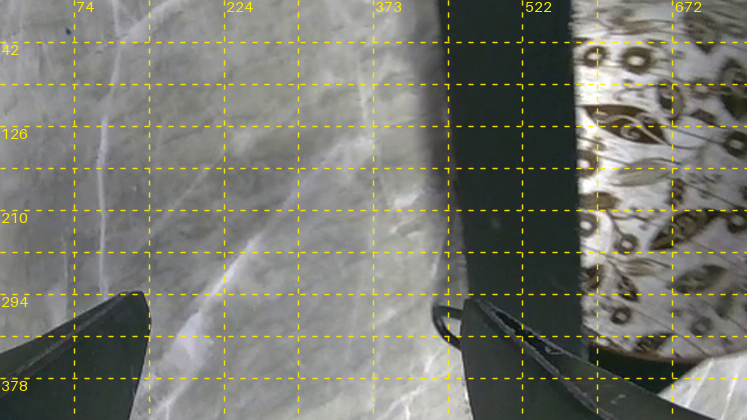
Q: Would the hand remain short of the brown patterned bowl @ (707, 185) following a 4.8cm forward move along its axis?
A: yep
